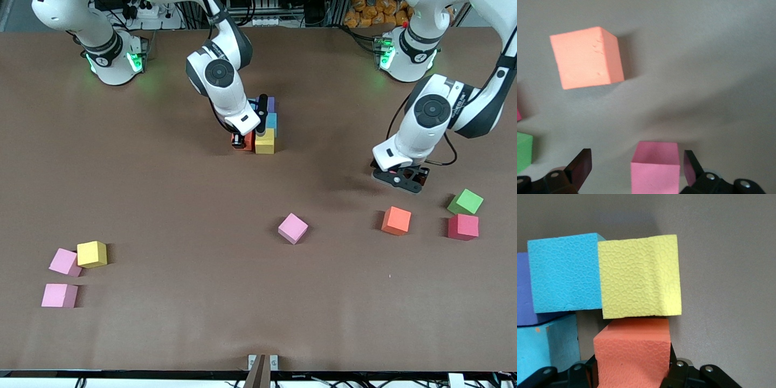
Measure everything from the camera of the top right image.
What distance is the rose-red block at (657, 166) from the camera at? about 188 mm
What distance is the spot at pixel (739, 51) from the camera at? about 208 mm
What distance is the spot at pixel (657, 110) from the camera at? about 236 mm
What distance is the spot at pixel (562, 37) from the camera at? about 172 mm
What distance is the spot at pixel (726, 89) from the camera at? about 218 mm
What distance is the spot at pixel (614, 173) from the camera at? about 266 mm
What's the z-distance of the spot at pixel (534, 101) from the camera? about 259 mm
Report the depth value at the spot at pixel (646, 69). about 227 mm
